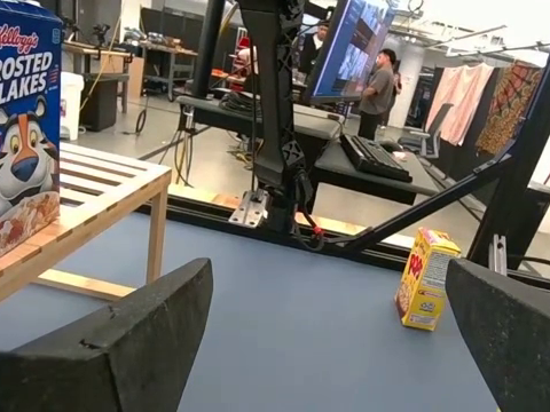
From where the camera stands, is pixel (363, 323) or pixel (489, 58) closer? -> pixel (363, 323)
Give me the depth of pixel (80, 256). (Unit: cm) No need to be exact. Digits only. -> 51
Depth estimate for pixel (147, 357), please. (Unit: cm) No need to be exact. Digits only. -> 7
